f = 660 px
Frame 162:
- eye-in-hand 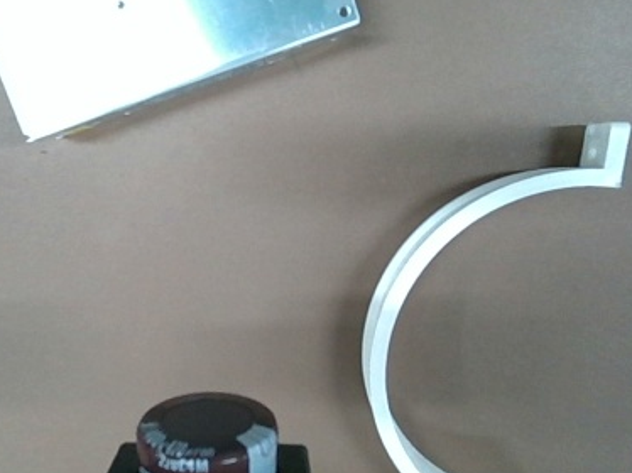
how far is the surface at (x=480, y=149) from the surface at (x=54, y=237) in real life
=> about 0.189 m
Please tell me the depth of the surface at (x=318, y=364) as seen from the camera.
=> about 0.300 m
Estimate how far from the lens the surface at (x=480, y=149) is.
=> about 0.286 m
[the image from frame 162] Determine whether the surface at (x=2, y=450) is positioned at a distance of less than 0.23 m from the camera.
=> no
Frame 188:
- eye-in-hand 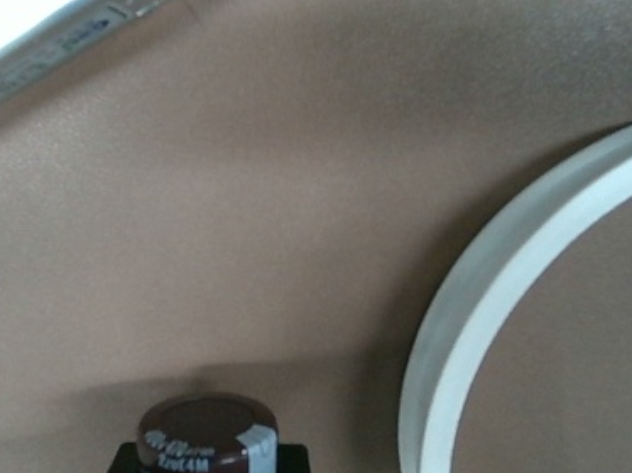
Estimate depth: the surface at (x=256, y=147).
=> about 0.155 m
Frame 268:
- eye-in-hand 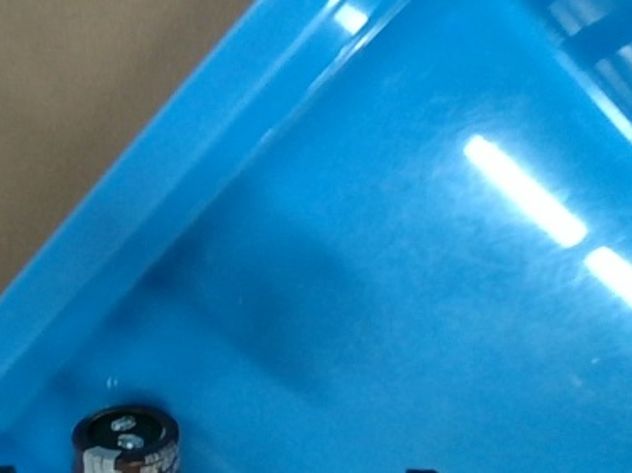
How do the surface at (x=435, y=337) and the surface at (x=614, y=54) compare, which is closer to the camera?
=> the surface at (x=614, y=54)
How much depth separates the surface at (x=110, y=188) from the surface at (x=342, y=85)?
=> about 0.024 m
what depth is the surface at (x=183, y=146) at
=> about 0.146 m
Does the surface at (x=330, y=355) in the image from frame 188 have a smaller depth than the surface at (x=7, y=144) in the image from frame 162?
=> yes
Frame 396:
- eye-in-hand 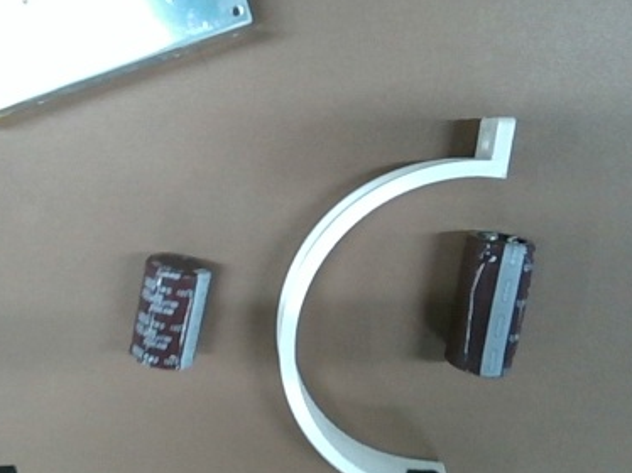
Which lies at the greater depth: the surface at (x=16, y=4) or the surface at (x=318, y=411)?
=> the surface at (x=318, y=411)
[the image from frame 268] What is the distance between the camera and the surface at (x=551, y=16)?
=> about 0.168 m
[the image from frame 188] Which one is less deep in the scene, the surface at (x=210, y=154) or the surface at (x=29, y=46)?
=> the surface at (x=29, y=46)
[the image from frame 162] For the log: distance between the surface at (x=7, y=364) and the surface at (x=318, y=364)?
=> about 0.145 m
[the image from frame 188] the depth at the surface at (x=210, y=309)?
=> about 0.163 m
